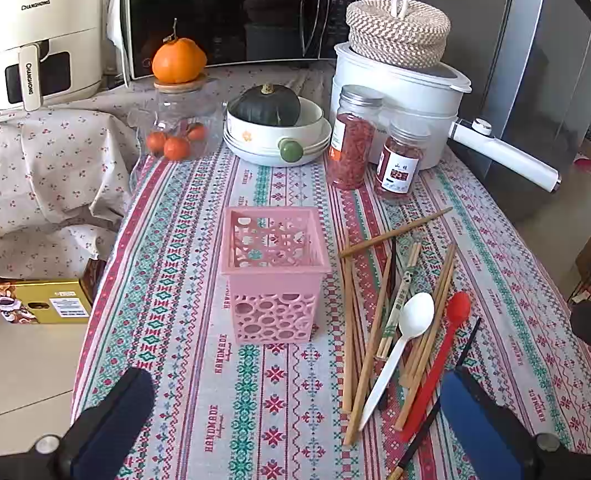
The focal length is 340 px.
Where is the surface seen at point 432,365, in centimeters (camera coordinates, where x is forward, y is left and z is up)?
(28.7, -12.9, -11.5)

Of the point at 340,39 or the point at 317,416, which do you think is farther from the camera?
the point at 340,39

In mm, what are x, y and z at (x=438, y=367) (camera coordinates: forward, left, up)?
(283, -134, -116)

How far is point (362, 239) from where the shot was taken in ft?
1.389

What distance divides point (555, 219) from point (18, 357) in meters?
1.822

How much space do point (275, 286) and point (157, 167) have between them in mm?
356

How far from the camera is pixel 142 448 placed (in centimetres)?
20.9

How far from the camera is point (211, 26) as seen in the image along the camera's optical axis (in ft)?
1.657

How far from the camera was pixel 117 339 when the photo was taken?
28.2 centimetres

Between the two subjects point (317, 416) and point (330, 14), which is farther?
point (330, 14)

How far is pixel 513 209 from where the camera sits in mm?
903

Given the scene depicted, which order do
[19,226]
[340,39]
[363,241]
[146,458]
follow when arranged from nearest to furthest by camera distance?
[146,458] → [363,241] → [19,226] → [340,39]

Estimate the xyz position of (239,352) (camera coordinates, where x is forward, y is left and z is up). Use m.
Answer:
(0.289, 0.050, -0.099)

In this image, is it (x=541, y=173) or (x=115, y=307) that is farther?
(x=541, y=173)

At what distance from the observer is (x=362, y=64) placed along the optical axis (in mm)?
456

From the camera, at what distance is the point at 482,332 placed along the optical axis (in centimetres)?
32.5

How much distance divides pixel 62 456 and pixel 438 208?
52.9 cm

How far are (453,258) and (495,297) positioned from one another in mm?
76

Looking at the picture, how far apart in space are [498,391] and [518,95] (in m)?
0.567

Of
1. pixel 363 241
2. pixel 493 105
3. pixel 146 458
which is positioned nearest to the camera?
pixel 146 458

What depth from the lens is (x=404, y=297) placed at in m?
0.344

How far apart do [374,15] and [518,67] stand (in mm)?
332

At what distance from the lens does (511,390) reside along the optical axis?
0.269 m
